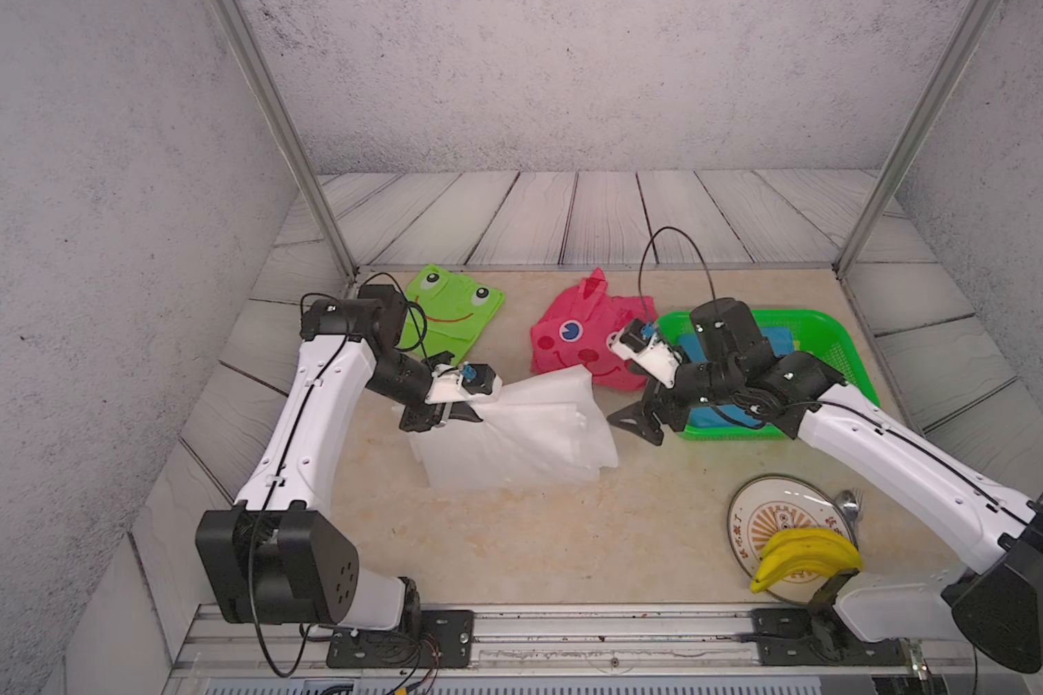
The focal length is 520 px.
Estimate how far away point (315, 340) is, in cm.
52.8
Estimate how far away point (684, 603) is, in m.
0.78
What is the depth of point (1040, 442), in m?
0.76
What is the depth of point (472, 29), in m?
0.88
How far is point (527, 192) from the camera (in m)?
1.11
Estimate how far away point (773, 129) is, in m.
1.01
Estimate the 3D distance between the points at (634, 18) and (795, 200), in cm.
53.2
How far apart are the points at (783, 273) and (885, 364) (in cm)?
28.9
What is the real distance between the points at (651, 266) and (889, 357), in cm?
54.6
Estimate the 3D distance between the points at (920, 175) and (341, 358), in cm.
107.2
